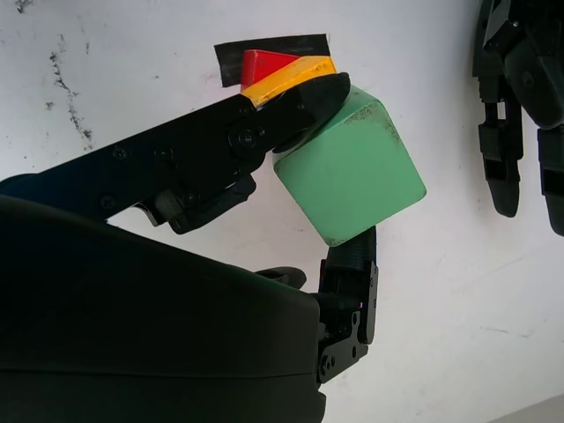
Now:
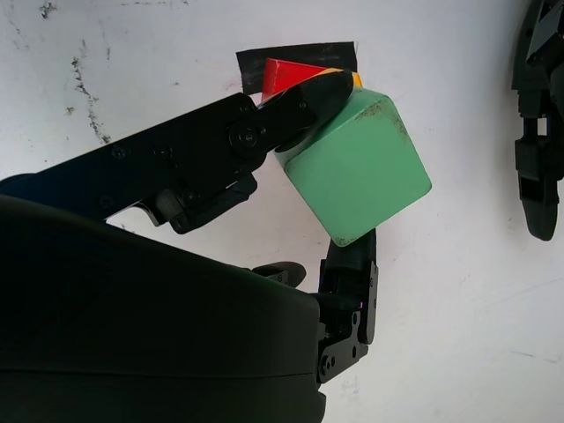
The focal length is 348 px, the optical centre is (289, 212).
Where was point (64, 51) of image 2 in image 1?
[42, 46]
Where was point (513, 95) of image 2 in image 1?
[474, 83]
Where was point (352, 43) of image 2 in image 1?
[324, 35]
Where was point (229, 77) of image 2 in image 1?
[208, 70]
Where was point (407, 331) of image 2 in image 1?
[389, 314]
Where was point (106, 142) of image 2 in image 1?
[88, 137]
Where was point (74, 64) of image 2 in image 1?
[52, 59]
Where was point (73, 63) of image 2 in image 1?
[51, 58]
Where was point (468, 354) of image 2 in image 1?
[447, 333]
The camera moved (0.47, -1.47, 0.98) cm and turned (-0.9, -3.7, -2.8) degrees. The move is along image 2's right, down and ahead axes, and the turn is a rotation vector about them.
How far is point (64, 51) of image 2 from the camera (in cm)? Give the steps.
Same point in image 1: (42, 46)
Lens distortion: small
Corrected for the turn = (42, 46) rotated by (0.9, 3.7, 2.8) degrees = (81, 35)
Shift in x = 81 - 64 = 17 px
Pixels from centre = 81 - 289 = -208 px
Depth = (focal length * move right - pixels from centre * move ahead) / shift = (348 * 0.47 - (-208) * 0.98) / 17 = (163.56 - (-203.84)) / 17 = 367.4 / 17 = 21.6 cm
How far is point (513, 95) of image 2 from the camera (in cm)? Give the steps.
Same point in image 1: (474, 83)
Lens distortion: small
Corrected for the turn = (474, 83) rotated by (0.9, 3.7, 2.8) degrees = (512, 82)
Shift in y = 82 - 95 = -13 px
Pixels from centre = 82 - 212 = -130 px
Depth = (focal length * move down - pixels from centre * move ahead) / shift = (348 * (-1.47) - (-130) * 0.98) / (-13) = (-511.56 - (-127.4)) / (-13) = -384.16 / (-13) = 29.6 cm
